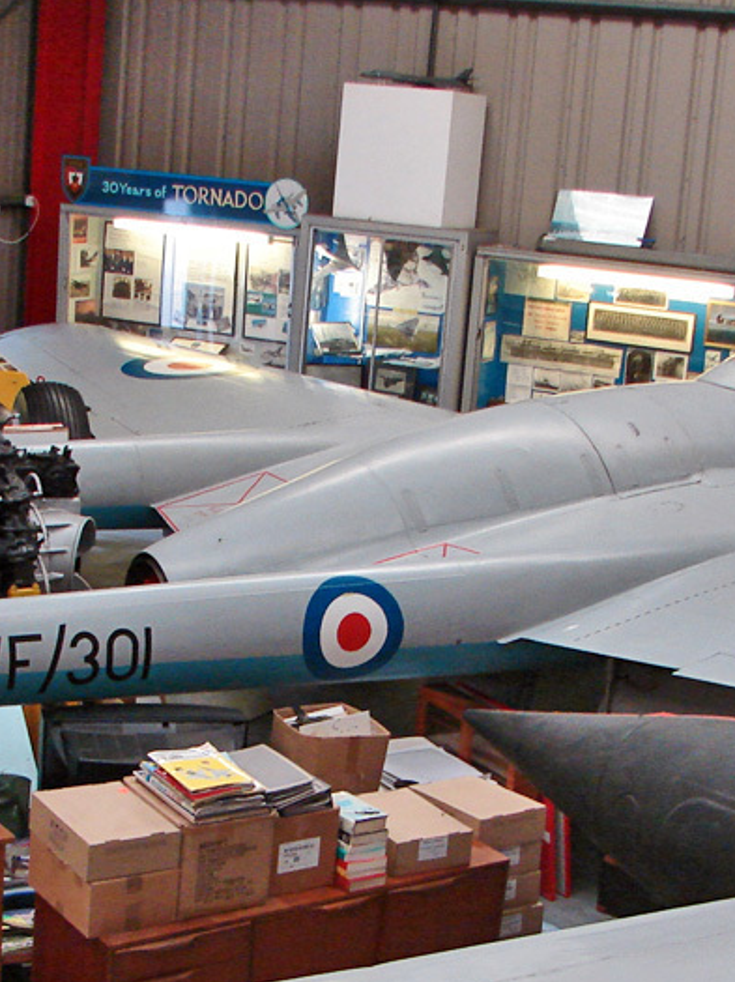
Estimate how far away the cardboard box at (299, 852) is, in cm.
527.3
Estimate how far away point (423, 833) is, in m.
5.547
